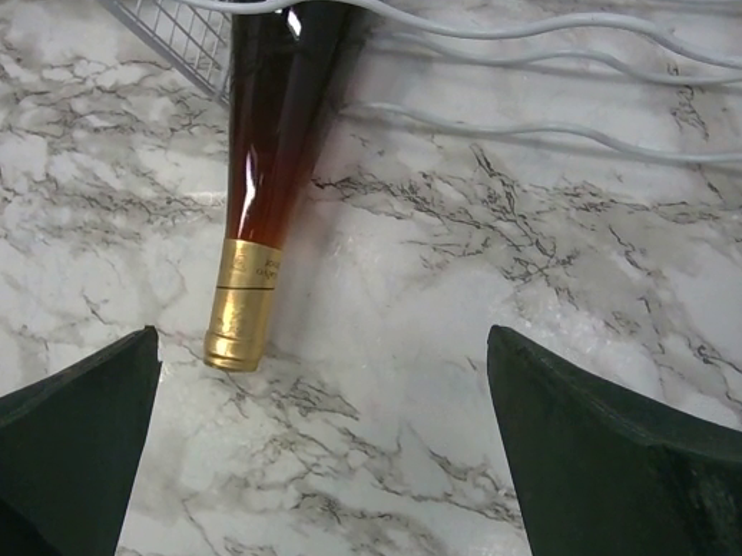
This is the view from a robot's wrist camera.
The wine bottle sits sixteen centimetres from the gripper's fingertips.
